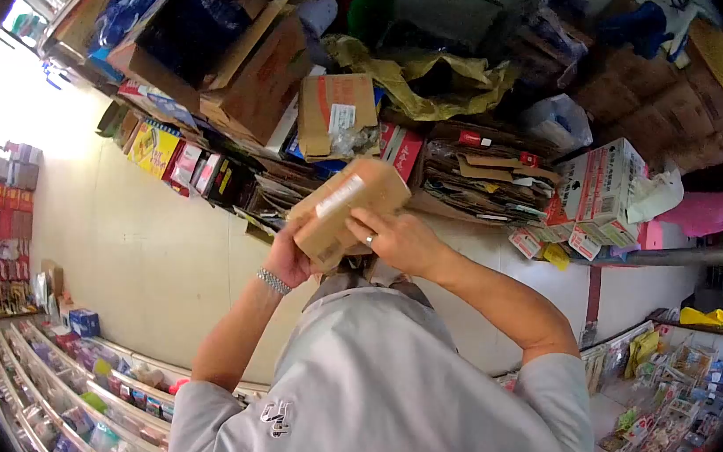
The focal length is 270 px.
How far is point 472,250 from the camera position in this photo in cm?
139.6

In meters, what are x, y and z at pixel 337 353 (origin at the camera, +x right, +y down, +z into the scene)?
(-0.031, 0.160, 0.314)

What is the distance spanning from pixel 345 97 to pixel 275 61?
0.238m

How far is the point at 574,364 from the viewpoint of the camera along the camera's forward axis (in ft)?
0.738

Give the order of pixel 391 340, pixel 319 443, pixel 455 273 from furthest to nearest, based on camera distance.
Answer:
1. pixel 455 273
2. pixel 391 340
3. pixel 319 443

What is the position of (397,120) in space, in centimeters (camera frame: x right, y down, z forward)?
(14.5, -43.0, 104.3)

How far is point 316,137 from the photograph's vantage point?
28.37 inches

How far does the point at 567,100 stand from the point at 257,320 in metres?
1.389

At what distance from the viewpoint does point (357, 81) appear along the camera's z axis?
0.752 m

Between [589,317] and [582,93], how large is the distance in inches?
60.48

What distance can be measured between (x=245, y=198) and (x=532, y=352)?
49.38 inches

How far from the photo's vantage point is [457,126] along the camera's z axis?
89.2cm

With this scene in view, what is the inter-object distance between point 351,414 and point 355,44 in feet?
3.148

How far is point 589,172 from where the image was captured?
0.792 metres

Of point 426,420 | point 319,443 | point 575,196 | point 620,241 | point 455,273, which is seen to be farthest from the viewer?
point 575,196

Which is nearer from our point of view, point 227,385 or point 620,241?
point 227,385

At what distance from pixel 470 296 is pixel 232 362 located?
0.380 meters

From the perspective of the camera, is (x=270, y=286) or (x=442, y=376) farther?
(x=270, y=286)

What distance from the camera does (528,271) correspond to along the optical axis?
4.752 feet

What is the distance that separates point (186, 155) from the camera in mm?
1110

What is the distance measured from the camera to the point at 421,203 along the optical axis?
1057 mm

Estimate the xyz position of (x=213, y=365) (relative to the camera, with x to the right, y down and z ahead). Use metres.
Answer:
(-0.233, 0.219, 0.337)
